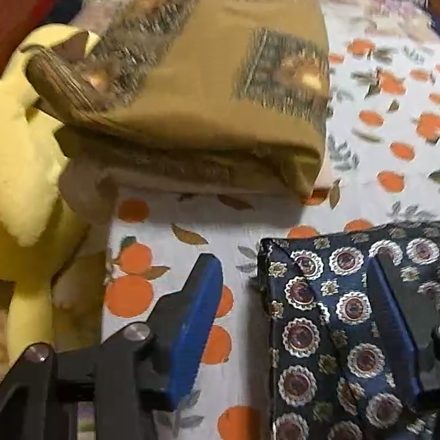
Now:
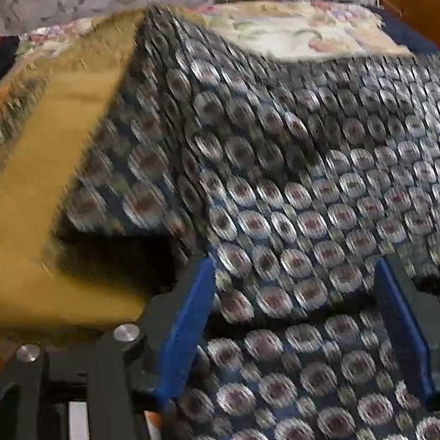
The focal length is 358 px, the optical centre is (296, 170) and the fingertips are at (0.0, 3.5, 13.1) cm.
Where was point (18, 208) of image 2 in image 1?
[194, 71]
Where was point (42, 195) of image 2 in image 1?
[219, 64]
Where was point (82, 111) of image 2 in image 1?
[238, 19]
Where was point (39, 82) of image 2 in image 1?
out of view
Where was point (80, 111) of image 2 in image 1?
[236, 19]
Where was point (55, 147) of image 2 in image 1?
[222, 38]
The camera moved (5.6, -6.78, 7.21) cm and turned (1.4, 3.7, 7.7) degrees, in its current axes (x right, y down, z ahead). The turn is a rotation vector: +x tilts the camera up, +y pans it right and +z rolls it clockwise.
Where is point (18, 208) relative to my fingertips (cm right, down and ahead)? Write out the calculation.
Match in image 1: (194, 71)
Lens distortion: too large to triangulate
Depth by eye ~ 14.1 cm
Right of the camera ~ -14.2 cm
Down from the camera ~ 1.9 cm
Offset = (right, down, depth) - fingertips = (-14.2, 1.9, 14.1) - (0.0, 3.5, 13.1) = (-14.2, -1.6, 1.0) cm
Between the fingers? no
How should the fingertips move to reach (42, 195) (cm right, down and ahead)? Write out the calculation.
Match in image 1: (219, 64)
Lens distortion: too large to triangulate
Depth by eye ~ 14.7 cm
Right of the camera ~ -12.9 cm
Down from the camera ~ 1.3 cm
Offset = (right, down, depth) - fingertips = (-12.9, 1.3, 14.7) - (0.0, 3.5, 13.1) = (-12.9, -2.2, 1.6) cm
Between the fingers? no
